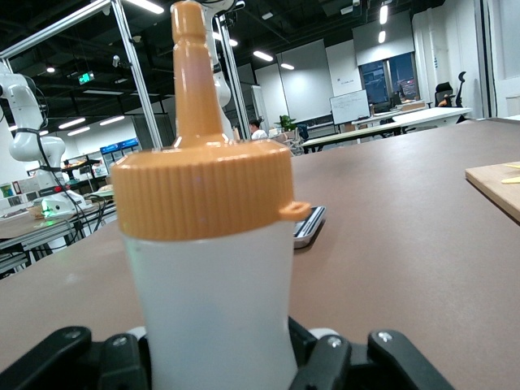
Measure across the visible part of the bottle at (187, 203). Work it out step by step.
Actual size ≈ 5.3 cm
Edges: (118, 218), (291, 183)
Apparent size = √((291 - 118)² + (218 - 183)²) = 177 px
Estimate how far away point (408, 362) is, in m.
0.091
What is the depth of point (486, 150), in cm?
76.4
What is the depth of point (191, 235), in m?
0.087
